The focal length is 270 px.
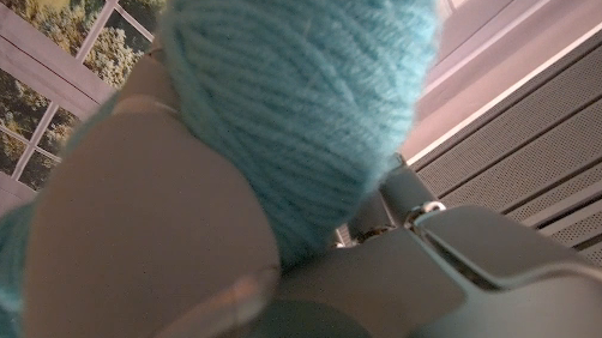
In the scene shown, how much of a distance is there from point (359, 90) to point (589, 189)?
132.9 centimetres

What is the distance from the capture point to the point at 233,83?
0.073m

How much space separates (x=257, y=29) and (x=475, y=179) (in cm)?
141.9

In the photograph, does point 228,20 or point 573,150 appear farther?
point 573,150

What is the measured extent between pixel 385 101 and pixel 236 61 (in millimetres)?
45

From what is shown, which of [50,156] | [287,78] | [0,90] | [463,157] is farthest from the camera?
[463,157]

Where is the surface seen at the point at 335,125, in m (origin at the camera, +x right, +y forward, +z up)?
(0.009, 0.078, 0.011)

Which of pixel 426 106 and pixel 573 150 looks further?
pixel 573 150

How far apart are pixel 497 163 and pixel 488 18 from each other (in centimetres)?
92.2

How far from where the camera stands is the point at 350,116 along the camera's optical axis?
3.14 inches

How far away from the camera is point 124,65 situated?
0.455 meters

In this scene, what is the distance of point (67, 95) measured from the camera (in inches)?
18.38

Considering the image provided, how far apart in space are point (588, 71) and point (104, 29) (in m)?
1.688

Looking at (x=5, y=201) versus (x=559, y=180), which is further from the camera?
(x=559, y=180)

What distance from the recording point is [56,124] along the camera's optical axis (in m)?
0.492

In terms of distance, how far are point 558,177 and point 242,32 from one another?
4.528 ft

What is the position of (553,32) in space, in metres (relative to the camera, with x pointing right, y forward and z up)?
(0.458, 0.537, 0.227)

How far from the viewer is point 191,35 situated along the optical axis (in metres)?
0.076

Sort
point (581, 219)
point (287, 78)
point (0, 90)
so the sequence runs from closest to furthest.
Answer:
point (287, 78) → point (0, 90) → point (581, 219)

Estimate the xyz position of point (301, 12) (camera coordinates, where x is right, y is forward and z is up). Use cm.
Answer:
(0.0, 7.3, 3.8)

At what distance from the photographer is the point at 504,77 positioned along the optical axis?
57.2cm

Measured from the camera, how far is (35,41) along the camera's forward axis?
1.359ft

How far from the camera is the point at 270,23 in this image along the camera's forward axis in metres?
0.073
